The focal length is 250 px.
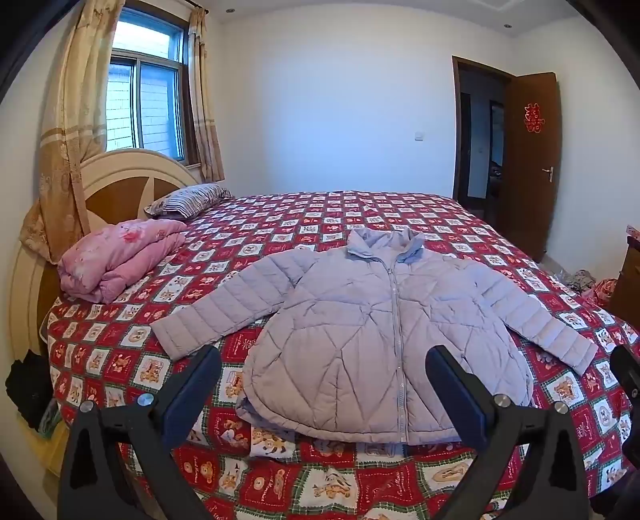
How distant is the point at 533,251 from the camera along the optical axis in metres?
1.925

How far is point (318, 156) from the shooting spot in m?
2.280

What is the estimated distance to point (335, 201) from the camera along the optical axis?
143.7cm

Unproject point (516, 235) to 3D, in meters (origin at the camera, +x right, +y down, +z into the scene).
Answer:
(2.295, -0.489, 2.226)

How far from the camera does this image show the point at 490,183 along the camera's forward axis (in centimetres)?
352.2

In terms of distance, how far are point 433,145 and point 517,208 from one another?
4.154ft

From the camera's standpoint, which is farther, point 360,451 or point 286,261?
point 286,261

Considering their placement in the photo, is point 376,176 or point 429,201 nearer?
point 429,201

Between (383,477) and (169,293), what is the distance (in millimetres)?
691

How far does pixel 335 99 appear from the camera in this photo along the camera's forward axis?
197.0 centimetres

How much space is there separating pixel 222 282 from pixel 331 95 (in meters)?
2.231

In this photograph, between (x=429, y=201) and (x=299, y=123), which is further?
(x=299, y=123)

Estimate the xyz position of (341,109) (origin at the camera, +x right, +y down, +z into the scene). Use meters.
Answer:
(0.190, -1.644, 2.020)

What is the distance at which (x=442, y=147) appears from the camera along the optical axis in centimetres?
214.1

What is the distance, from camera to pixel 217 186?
1.579m

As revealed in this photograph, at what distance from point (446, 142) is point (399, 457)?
276.7cm

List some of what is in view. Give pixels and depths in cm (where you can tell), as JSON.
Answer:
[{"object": "lilac quilted jacket", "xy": [359, 340], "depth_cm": 41.3}, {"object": "white wall", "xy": [339, 112], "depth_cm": 204.1}, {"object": "window", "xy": [144, 100]}, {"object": "folded pink quilt", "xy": [116, 260], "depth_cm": 63.0}]

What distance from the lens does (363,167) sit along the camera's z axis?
7.645 ft
